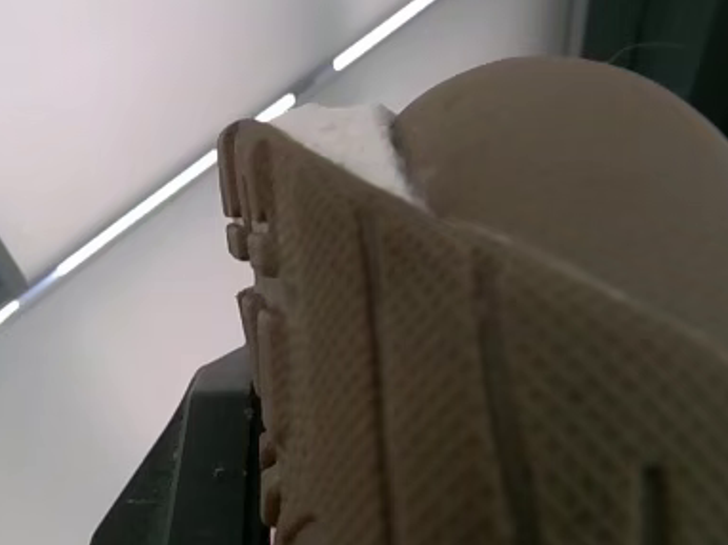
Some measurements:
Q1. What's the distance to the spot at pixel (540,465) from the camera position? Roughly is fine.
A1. Roughly 5 centimeters

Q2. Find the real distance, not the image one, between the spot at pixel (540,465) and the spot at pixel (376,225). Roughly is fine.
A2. Roughly 2 centimeters

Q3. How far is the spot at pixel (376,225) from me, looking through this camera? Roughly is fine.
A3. Roughly 6 centimeters

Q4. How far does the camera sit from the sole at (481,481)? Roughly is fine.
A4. Roughly 5 centimeters

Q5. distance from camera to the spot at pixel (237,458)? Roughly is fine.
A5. Roughly 7 centimeters

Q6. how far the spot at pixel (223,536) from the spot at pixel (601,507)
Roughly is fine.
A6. Roughly 3 centimeters

